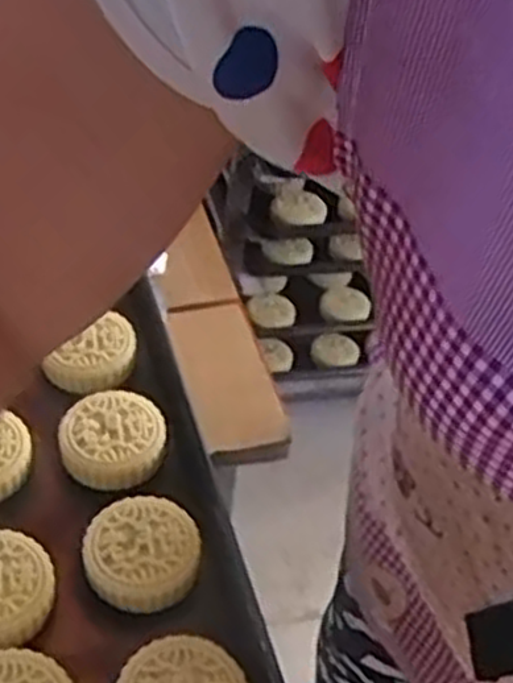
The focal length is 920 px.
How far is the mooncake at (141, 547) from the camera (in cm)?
57.1
